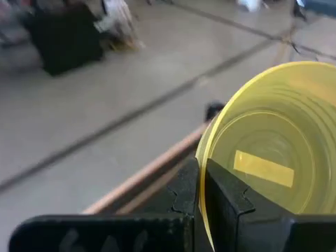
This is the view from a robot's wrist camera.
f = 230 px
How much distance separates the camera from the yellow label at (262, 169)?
around 15.6 cm

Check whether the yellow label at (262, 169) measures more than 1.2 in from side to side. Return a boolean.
false

